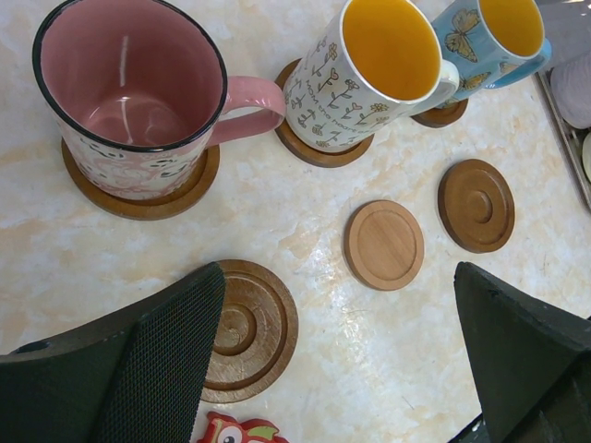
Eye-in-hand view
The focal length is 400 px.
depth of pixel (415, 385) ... 37.9 centimetres
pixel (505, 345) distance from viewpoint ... 9.9 centimetres
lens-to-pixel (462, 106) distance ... 44.8 centimetres
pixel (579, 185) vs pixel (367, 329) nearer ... Pixel (367, 329)
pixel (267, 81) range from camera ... 24.4 centimetres
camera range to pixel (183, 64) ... 25.3 centimetres
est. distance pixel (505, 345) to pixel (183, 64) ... 23.6 centimetres
